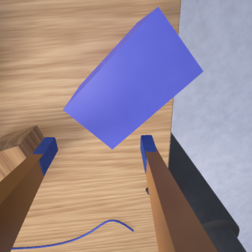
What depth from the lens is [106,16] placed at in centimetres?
14.8

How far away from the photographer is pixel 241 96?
1085 millimetres

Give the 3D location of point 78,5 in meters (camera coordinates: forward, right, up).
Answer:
(0.142, -0.042, 0.106)

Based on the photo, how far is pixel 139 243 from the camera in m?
0.314

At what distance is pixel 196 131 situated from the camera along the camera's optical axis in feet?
3.831

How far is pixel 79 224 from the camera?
27.4 cm

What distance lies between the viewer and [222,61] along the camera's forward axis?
3.198 feet

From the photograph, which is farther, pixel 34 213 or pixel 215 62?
pixel 215 62

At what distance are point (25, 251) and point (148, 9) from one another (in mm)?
419

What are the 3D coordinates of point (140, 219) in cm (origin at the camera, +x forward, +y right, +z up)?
(28.2, 2.3, -15.9)

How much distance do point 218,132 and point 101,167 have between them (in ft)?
3.883

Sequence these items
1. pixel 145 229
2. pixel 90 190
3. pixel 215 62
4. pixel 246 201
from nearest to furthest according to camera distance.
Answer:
pixel 90 190 < pixel 145 229 < pixel 215 62 < pixel 246 201

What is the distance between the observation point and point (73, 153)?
0.210 metres

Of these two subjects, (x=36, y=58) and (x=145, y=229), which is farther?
(x=145, y=229)

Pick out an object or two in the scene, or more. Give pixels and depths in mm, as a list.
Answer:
- block [134,81]: 105 mm

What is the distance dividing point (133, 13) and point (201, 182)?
1.083 feet

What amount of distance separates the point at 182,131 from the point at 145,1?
108.4 centimetres

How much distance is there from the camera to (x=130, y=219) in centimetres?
27.9
